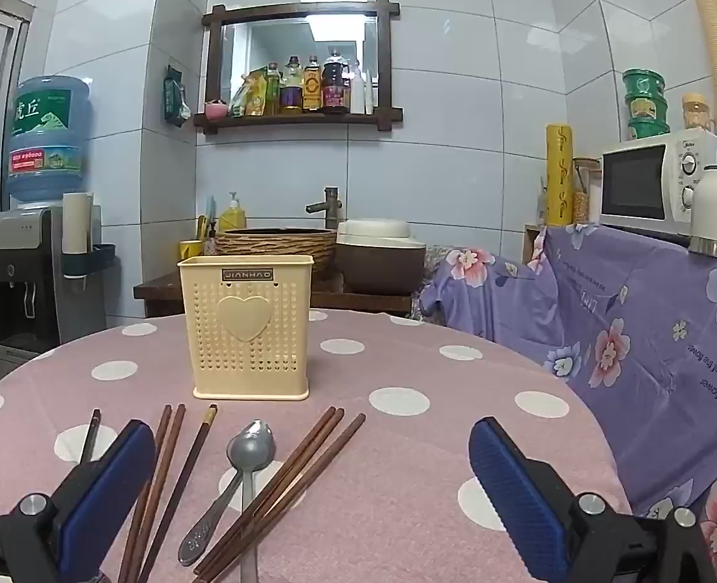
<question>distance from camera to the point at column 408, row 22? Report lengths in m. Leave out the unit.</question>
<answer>1.265</answer>
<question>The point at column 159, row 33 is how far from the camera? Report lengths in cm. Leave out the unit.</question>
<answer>95.7</answer>
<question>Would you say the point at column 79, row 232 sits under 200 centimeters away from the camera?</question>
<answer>yes</answer>
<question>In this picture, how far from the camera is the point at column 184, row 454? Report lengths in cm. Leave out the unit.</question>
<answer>29.8</answer>
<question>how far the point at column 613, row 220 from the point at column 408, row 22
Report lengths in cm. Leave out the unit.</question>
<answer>104.1</answer>
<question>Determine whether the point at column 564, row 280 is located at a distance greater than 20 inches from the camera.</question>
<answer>yes</answer>
